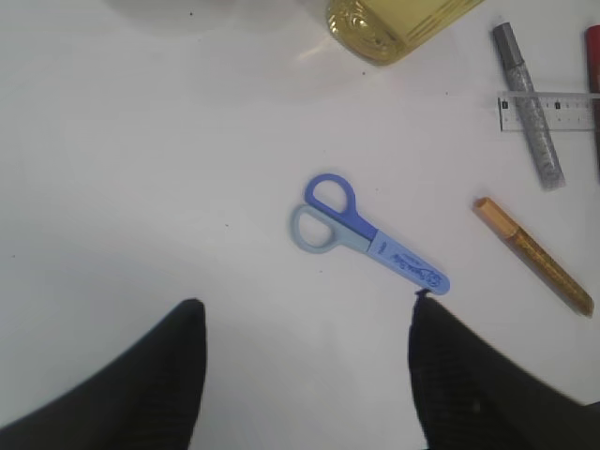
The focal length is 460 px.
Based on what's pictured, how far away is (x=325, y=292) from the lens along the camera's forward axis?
295 millimetres

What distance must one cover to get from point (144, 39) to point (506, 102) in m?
0.253

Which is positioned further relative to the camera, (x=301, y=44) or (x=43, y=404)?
(x=301, y=44)

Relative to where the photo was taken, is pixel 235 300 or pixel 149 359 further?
pixel 235 300

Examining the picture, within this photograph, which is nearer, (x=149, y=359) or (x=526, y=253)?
(x=149, y=359)

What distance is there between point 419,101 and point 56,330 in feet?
0.871

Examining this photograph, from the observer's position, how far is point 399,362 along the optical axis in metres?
0.310

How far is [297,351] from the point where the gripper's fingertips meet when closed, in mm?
176

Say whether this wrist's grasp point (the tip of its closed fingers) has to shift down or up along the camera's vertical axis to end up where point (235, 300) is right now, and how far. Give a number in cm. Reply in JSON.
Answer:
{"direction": "down", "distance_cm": 2.3}

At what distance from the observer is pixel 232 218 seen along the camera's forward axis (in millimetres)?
278

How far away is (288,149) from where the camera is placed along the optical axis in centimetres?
29.2

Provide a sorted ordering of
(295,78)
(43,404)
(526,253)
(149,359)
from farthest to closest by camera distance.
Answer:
(526,253) → (295,78) → (43,404) → (149,359)

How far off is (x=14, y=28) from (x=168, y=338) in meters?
0.231

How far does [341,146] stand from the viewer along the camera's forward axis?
304mm

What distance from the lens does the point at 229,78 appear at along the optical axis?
0.925 ft

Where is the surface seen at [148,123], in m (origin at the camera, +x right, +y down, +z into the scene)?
(-0.087, -0.049, 0.265)

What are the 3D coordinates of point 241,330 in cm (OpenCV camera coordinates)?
(-3.5, 7.2, 27.6)

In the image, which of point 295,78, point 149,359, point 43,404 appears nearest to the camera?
point 149,359

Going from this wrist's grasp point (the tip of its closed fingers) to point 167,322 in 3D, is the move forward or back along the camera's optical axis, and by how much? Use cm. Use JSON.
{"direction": "back", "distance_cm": 1.7}

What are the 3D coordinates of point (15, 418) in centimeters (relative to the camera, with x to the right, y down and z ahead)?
(-14.6, 10.7, 23.7)

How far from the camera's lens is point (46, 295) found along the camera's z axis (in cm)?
24.4

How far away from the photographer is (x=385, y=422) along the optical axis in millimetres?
304

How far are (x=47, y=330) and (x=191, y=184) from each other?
0.108 meters

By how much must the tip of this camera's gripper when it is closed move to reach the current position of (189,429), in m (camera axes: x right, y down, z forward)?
(-0.027, 0.018, -0.015)

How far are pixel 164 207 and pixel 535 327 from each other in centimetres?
28.1

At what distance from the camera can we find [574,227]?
36.5 cm

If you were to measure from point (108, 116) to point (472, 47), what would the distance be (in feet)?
0.840
